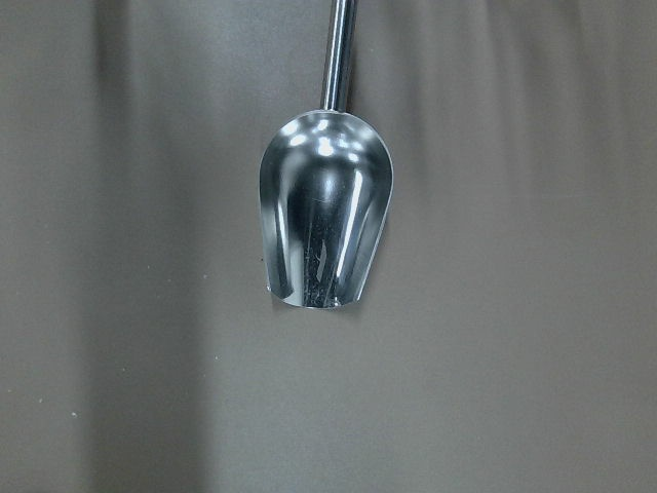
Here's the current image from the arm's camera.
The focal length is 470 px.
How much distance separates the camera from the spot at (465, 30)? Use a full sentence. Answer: The picture puts the spot at (465, 30) at a depth of 39.1 cm.
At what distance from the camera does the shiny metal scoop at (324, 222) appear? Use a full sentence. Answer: In camera coordinates, the shiny metal scoop at (324, 222) has a depth of 34.6 cm.
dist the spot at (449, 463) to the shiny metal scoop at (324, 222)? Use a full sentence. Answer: Measured point to point, the spot at (449, 463) and the shiny metal scoop at (324, 222) are 21.6 cm apart.
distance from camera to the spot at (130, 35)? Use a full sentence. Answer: From where the picture was taken, the spot at (130, 35) is about 37.1 cm away.
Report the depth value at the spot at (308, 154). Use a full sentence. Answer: The spot at (308, 154) appears at a camera distance of 33.6 cm.
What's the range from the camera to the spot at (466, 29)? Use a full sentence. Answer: The spot at (466, 29) lies at roughly 39.1 cm from the camera.
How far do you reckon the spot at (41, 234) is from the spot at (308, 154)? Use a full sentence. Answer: The distance separating the spot at (41, 234) and the spot at (308, 154) is roughly 21.3 cm.
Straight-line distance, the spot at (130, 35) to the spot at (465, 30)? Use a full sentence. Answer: A string stretched from the spot at (130, 35) to the spot at (465, 30) would measure 26.8 cm.
